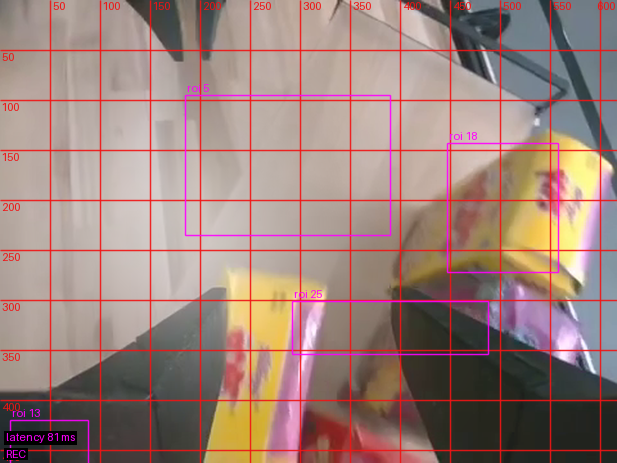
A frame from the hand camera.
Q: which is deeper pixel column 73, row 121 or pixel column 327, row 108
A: Pixel column 73, row 121
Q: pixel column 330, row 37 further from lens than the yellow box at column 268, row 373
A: Yep
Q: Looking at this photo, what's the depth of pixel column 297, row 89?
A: About 0.333m
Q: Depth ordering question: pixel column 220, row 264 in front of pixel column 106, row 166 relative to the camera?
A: Yep
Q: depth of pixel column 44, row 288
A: About 0.371m
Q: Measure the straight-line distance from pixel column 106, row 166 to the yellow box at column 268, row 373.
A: About 0.356m
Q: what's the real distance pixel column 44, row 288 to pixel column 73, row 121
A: About 0.179m
